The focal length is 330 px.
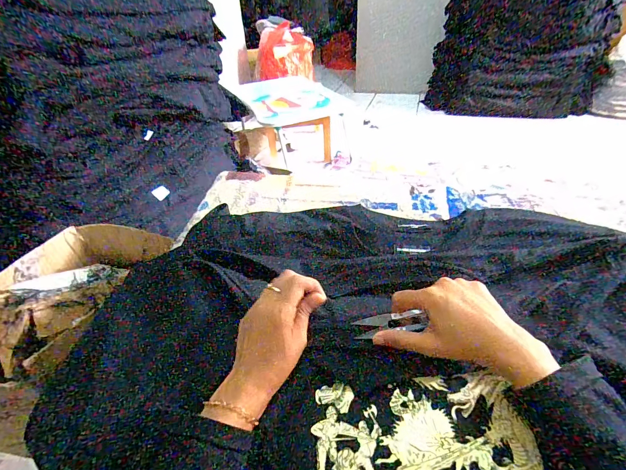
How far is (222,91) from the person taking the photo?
1.022 meters

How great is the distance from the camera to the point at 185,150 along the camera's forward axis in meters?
0.931

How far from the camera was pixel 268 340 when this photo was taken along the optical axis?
32.4 centimetres

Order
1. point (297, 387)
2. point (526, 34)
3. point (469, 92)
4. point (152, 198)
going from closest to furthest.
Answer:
1. point (297, 387)
2. point (152, 198)
3. point (526, 34)
4. point (469, 92)

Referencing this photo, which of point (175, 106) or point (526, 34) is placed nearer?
point (175, 106)

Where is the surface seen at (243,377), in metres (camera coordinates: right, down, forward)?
(-0.066, 0.135, 0.314)

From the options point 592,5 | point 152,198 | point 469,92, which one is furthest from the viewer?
point 469,92

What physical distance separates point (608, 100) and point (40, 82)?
2163 mm

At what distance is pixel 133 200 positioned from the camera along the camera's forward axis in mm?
794

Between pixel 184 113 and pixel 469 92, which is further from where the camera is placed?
pixel 469 92

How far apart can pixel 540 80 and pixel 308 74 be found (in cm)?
118.6

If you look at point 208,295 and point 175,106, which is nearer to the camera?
point 208,295

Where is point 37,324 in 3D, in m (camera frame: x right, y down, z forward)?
(-0.405, 0.131, 0.487)

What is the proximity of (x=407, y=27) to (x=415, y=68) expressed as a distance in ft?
0.751

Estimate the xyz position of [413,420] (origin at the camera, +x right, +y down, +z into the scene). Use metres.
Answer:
(0.096, 0.176, 0.314)

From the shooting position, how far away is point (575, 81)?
1.592 m

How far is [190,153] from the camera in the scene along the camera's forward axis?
946mm

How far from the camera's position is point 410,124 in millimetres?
1738

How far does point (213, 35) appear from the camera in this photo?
96.5 centimetres

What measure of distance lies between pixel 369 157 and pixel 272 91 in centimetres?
54.7

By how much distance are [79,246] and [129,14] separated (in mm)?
539

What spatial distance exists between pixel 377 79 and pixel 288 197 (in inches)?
76.85

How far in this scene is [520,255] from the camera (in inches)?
16.42
